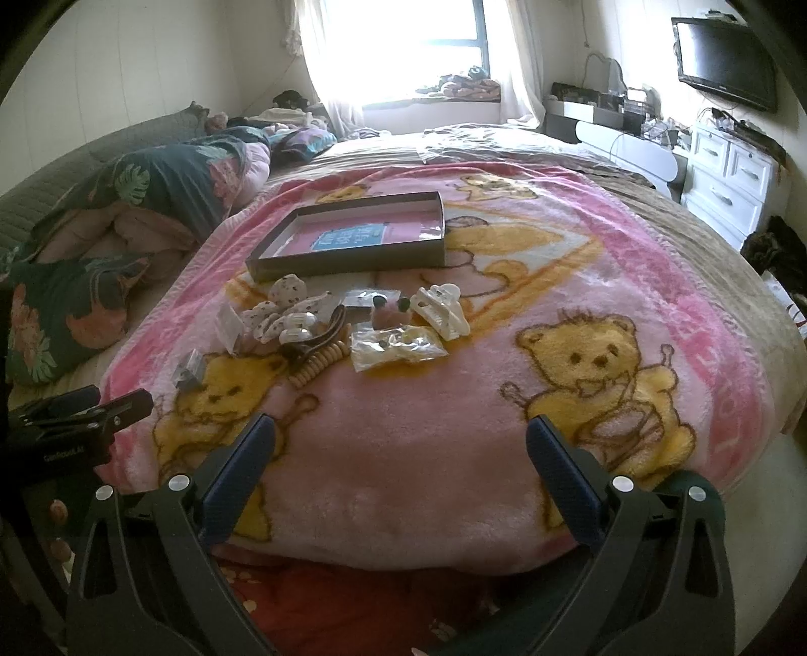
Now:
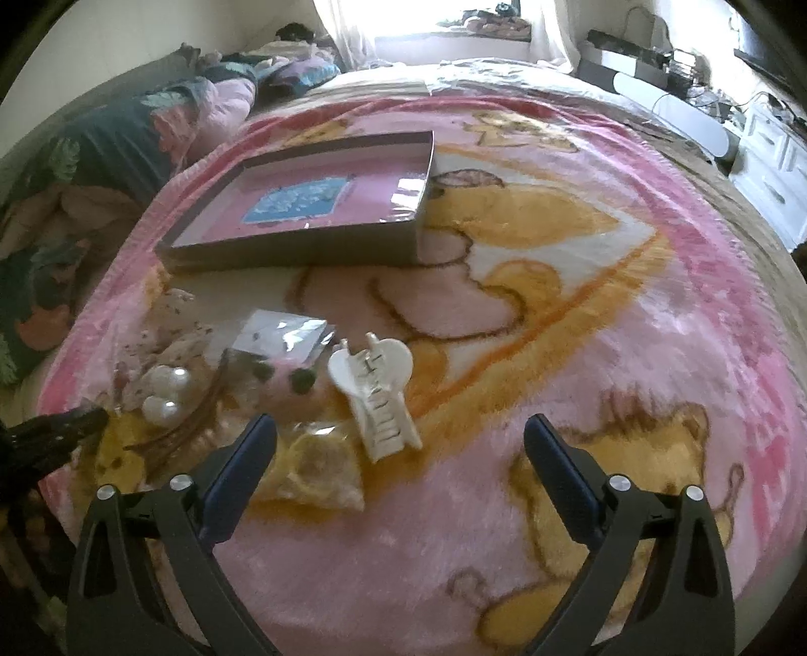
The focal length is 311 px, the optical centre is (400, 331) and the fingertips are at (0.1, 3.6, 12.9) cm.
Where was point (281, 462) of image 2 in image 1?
[398, 342]
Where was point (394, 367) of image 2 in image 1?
[452, 294]
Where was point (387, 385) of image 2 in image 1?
[451, 299]
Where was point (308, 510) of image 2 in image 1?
[414, 366]
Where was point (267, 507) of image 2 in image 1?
[390, 368]
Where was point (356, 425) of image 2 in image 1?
[433, 328]
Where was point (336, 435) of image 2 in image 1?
[425, 329]
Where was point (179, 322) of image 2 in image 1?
[294, 295]
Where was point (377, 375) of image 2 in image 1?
[445, 296]
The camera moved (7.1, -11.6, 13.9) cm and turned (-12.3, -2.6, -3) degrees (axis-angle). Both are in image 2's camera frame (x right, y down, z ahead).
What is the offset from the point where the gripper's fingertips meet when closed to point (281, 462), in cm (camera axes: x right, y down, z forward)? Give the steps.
Same point in image 1: (398, 342)
Lens distortion: too large to triangulate
Depth by eye ≈ 13.7 cm
Right of the camera ≈ -6.0 cm
Down from the camera ≈ 6.6 cm
Offset = (right, down, depth) - fingertips = (-6.0, 6.6, 13.7) - (0.1, 3.6, 12.9) = (-6.1, 3.0, 0.8) cm
Between the fingers? no
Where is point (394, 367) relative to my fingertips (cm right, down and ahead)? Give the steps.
Same point in image 1: (452, 294)
Lens distortion: small
Corrected for the turn = (452, 294) rotated by (12.3, 2.6, 3) degrees = (473, 226)
Parallax in y = 226 - 367 = -141 px
Pixels from centre = 226 - 331 = -105 px
Depth = (focal length · move down - pixels from centre · move ahead) / parallax = (311 · (-11.6) - (-105) · 13.9) / (-141) = (-3607.6 - (-1459.5)) / (-141) = -2148.1 / (-141) = 15.2 cm
Right of the camera = (x - centre x) · depth / focal length = (394 - 400) · 15.2 / 311 = -0.3 cm
Down from the camera = (y - centre y) · depth / focal length = (367 - 331) · 15.2 / 311 = 1.8 cm
Offset = (right, down, depth) - fingertips = (-0.3, 1.8, 15.2) - (0.1, 3.6, 12.9) = (-0.4, -1.8, 2.3) cm
Between the fingers? no
